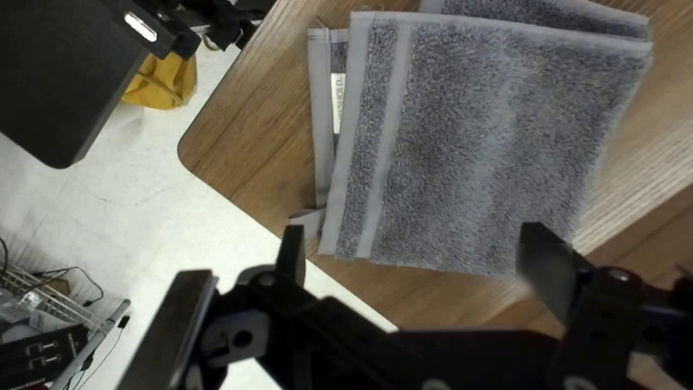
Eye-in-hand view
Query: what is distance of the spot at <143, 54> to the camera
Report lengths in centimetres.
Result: ~28.0 centimetres
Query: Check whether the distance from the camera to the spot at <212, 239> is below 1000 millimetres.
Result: no
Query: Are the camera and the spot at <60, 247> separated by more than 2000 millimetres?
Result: no
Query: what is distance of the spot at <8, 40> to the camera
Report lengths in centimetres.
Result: ~28.3 centimetres
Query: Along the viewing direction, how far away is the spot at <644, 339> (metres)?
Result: ~0.115 metres
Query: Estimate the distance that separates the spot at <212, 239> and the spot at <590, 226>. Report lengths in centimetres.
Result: ~117.7 centimetres
